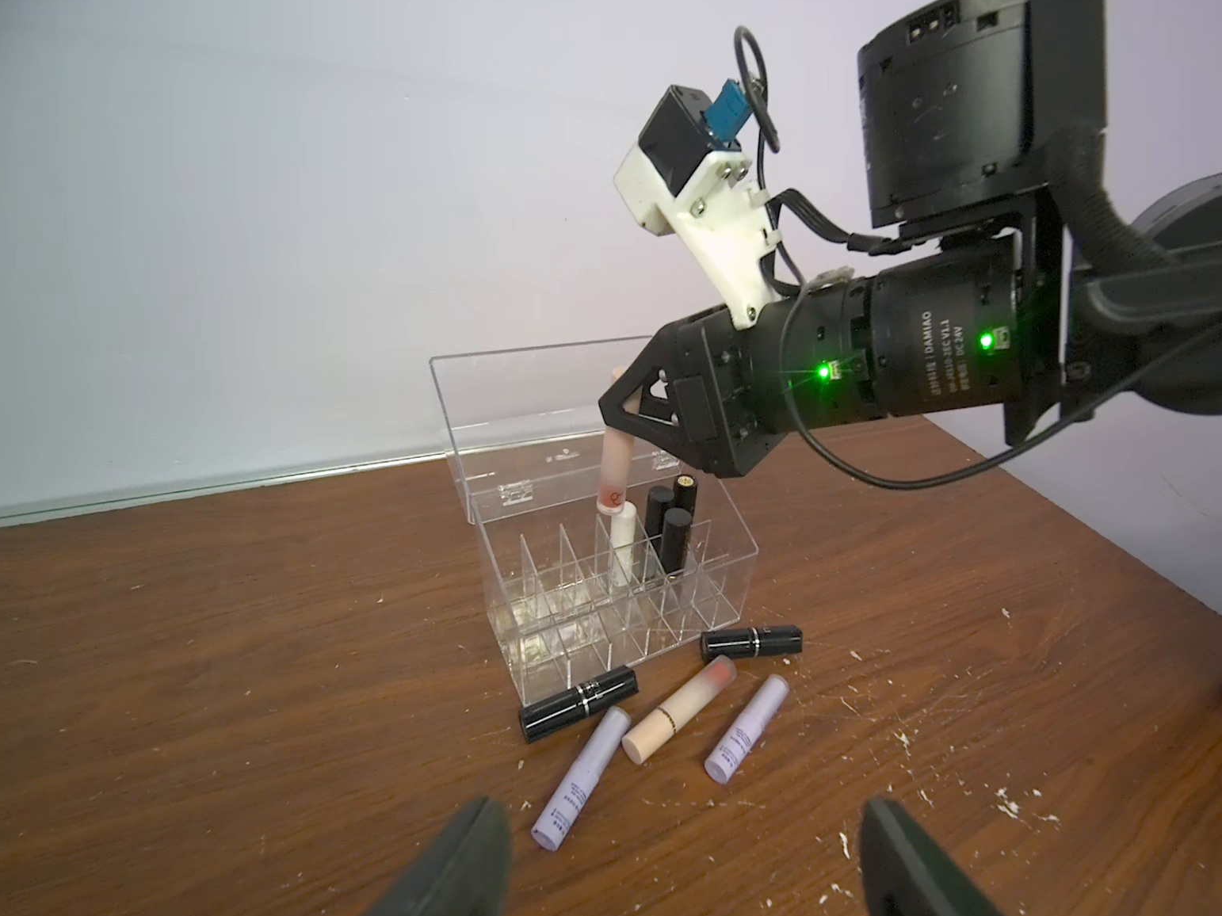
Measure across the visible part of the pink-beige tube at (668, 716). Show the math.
Actual size ≈ 9.3 cm
Edges: (628, 754), (731, 660)
Apparent size = √((731 - 628)² + (754 - 660)²) = 139 px
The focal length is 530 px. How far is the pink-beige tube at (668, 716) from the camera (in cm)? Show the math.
Distance from the camera = focal length × actual size / apparent size = 530 × 9.3 / 139 = 35.5 cm
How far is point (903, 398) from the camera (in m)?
0.206
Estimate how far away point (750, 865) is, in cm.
29.7
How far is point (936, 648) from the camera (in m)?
0.440
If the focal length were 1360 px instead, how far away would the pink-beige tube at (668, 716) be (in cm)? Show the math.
Distance from the camera = focal length × actual size / apparent size = 1360 × 9.3 / 139 = 91.0 cm
